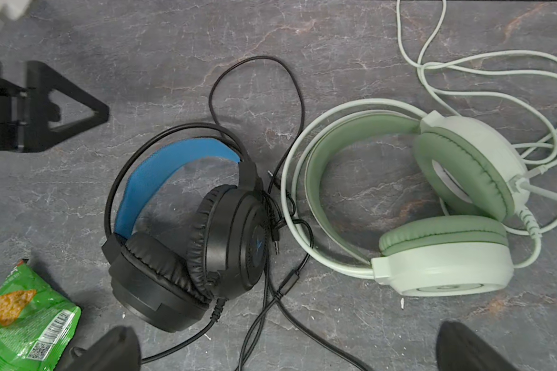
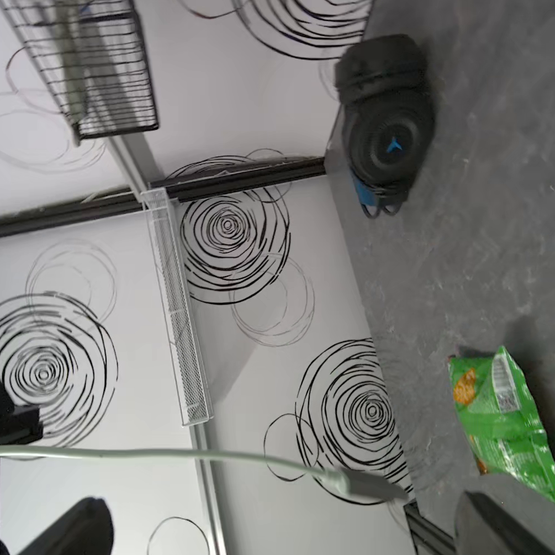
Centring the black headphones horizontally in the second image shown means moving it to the left.
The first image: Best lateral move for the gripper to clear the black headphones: right.
